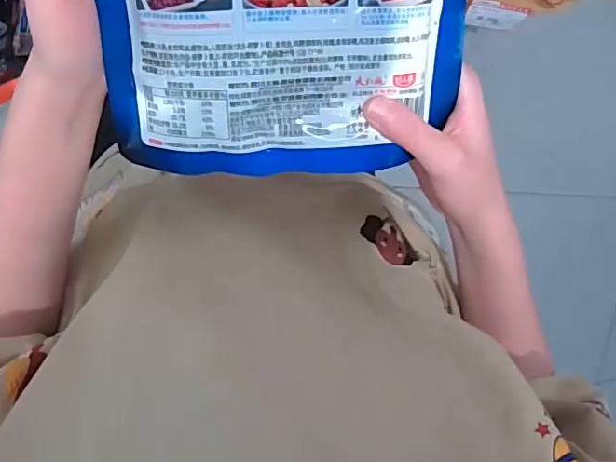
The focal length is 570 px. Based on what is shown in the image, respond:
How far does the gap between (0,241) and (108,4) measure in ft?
0.48

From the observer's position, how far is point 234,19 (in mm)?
228

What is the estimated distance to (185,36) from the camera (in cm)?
23.1

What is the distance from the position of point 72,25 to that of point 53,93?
0.04 m

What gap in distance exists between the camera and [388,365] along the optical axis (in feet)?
0.77

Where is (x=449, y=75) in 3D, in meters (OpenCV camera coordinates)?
(0.074, -0.077, 0.279)

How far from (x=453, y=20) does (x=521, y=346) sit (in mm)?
215

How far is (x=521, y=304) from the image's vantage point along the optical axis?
348 mm

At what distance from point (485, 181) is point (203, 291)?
15.4cm

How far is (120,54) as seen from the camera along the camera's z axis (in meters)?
0.24

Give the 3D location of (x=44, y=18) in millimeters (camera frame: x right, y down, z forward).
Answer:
(-104, -86, 201)

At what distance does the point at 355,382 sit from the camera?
21.9 cm

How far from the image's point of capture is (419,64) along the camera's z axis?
0.862 ft

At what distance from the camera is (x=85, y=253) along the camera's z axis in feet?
1.18

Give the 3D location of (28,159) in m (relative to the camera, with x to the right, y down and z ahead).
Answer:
(-0.138, -0.035, 0.260)

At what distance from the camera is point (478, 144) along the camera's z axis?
284 millimetres
